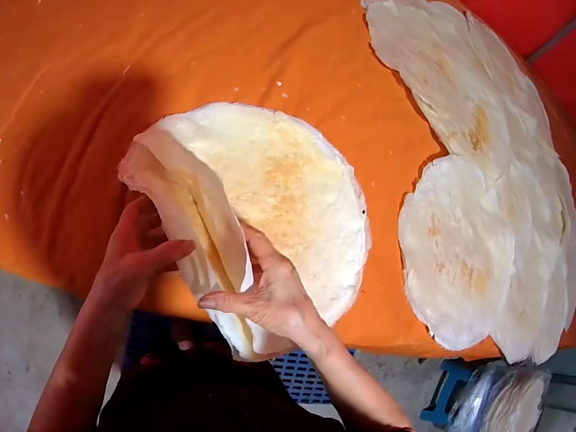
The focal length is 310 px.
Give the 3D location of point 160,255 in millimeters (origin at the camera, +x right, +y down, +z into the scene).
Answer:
(-112, 35, 260)

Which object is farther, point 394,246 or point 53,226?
point 394,246

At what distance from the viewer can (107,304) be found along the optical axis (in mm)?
233

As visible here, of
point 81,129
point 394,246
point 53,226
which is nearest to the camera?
point 53,226

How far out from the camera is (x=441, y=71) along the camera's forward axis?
2.338 ft

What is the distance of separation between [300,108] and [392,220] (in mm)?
259

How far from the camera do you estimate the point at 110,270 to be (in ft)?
0.773

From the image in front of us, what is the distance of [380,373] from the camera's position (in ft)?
4.986

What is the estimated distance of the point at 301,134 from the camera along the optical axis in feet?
1.682

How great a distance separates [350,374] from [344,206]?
0.280m

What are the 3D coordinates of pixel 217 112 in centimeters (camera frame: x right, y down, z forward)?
(-10.6, -16.7, 47.5)

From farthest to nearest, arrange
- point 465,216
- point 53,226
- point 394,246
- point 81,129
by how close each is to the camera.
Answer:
point 465,216 > point 394,246 > point 81,129 > point 53,226

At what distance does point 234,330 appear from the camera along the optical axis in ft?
1.077

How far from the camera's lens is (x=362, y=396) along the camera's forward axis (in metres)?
0.301

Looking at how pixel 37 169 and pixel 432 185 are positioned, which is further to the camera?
pixel 432 185

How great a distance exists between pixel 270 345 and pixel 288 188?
236mm

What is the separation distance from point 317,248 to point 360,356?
121.3 cm

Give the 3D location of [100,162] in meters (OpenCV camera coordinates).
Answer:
(-0.276, -0.084, 0.405)

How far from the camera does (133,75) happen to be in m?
0.452

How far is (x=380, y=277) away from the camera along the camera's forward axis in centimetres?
52.3

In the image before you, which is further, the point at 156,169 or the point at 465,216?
the point at 465,216

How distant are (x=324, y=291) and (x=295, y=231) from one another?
0.103 metres

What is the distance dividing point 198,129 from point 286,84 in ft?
0.654
